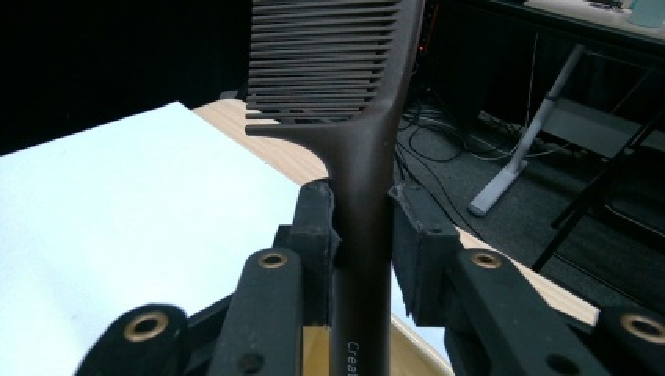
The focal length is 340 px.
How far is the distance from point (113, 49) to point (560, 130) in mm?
1566

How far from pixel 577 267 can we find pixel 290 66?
4.798ft

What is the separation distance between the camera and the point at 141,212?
338 mm

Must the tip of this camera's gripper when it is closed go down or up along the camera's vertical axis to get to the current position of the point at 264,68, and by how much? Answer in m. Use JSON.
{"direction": "up", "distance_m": 0.037}

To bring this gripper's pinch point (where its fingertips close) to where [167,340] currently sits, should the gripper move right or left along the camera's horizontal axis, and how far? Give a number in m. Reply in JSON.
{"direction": "left", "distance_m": 0.035}

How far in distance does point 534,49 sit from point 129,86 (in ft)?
5.02

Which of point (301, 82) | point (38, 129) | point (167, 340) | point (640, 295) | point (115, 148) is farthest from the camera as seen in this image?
point (640, 295)

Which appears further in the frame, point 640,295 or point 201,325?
point 640,295

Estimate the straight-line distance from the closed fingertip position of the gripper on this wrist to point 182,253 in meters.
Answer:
0.25

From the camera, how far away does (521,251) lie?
1.25 m

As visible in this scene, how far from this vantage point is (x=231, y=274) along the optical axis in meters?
0.29

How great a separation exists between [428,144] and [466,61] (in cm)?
42.7

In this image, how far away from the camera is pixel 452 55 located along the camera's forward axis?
160.9 cm

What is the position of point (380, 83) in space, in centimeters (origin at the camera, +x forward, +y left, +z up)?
(7.8, -1.1, 2.4)

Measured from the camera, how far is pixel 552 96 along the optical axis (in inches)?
50.72

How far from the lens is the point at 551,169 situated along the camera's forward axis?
1.67 meters

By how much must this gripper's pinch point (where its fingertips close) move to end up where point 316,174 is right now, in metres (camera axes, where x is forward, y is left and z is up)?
(0.299, 0.028, 0.022)

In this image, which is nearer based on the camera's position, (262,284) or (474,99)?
(262,284)

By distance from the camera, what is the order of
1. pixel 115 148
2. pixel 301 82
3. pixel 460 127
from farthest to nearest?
pixel 460 127, pixel 115 148, pixel 301 82

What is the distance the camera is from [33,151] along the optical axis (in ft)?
1.27

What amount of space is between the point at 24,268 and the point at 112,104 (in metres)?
0.71

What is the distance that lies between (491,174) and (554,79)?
473 mm

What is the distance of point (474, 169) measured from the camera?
1621 millimetres

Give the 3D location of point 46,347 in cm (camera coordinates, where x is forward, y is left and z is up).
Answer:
(23.6, 19.9, -11.1)

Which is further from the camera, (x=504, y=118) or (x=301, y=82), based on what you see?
(x=504, y=118)

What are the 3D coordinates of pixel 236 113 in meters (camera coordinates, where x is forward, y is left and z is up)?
(0.523, 0.147, 0.114)

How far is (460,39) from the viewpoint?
1533 mm
